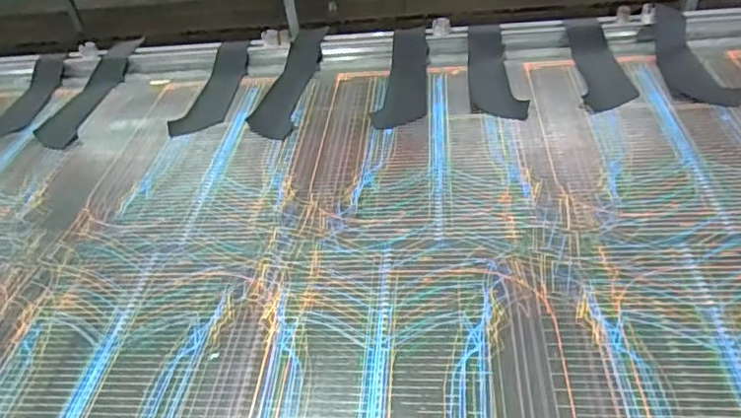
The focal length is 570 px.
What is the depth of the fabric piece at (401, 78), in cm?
114.7
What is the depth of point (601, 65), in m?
1.102
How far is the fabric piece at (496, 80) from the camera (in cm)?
112.8
